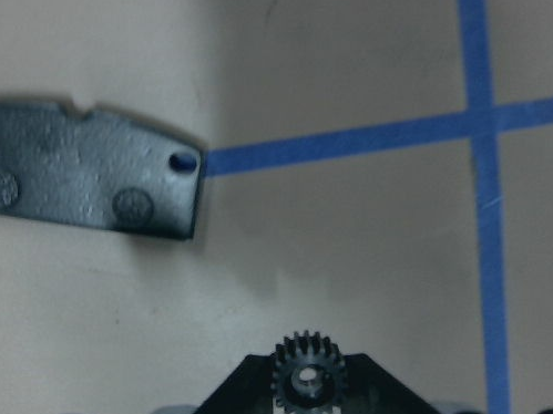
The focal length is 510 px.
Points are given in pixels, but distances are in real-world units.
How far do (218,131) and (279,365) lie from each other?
8.3 cm

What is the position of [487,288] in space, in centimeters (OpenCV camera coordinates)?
(8.3, 3.2, 20.5)

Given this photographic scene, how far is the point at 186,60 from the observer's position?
6.80 inches

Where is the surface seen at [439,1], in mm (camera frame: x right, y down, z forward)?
(56, -70, 174)

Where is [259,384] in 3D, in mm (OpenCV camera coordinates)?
(-4, 46, 134)

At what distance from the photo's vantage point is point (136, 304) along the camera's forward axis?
19.6 cm

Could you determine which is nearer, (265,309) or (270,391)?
(270,391)

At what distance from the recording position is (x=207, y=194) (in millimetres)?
186

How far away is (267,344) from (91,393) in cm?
7.3

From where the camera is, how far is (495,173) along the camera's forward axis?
0.632ft

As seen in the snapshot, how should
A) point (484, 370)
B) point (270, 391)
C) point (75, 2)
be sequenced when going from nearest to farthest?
point (270, 391) → point (75, 2) → point (484, 370)

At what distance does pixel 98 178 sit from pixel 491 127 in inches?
5.57

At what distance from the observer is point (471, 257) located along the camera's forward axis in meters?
0.201

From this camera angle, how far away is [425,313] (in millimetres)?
206

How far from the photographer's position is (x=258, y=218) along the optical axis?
19.0cm

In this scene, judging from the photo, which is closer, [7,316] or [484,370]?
[7,316]

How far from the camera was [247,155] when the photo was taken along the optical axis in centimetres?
18.3

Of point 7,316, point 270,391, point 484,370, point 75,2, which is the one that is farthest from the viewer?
point 484,370

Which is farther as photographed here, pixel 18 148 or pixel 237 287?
pixel 237 287

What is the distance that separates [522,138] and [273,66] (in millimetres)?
96

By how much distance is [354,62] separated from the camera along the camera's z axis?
0.177m
